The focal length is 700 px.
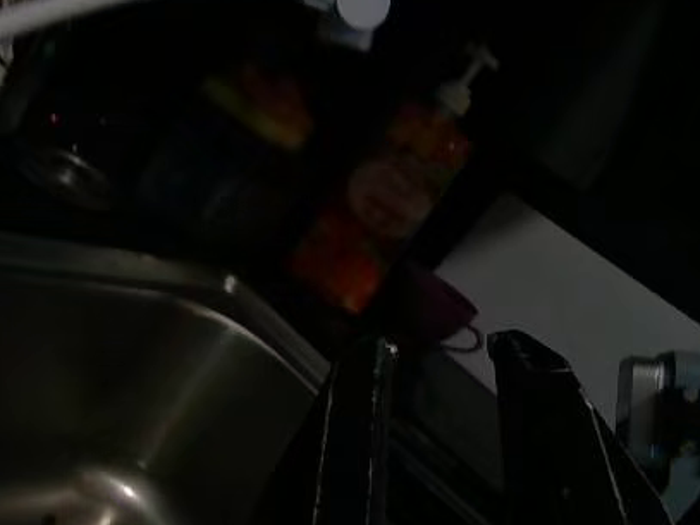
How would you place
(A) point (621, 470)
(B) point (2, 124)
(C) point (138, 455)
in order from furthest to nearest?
(C) point (138, 455)
(B) point (2, 124)
(A) point (621, 470)

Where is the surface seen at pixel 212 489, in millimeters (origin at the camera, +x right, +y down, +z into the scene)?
(-115, 191, 586)

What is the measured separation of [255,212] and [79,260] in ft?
0.627

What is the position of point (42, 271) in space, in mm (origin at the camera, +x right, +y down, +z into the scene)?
(-202, 6, 466)

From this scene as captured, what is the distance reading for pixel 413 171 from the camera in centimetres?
65.8

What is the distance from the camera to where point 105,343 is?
20.83 inches

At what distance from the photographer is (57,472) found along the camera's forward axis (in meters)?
0.561

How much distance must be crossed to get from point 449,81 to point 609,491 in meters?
0.634

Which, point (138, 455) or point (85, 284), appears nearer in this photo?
point (85, 284)

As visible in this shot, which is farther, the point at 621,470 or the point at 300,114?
the point at 300,114

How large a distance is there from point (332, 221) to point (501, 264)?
0.244 m

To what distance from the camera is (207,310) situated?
580 mm

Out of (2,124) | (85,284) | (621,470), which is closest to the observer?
(621,470)

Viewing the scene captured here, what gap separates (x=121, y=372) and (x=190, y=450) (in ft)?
0.309

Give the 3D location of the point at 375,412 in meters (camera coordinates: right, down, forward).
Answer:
(0.003, 0.018, 0.084)

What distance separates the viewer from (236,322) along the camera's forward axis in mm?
593

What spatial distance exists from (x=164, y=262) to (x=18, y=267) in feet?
0.440

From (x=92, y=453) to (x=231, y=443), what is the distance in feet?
0.372

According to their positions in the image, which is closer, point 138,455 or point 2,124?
point 2,124

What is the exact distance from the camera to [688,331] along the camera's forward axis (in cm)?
72.0

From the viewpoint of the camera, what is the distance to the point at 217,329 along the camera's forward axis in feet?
1.919

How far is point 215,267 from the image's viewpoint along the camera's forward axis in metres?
0.630

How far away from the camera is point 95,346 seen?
52.4 cm
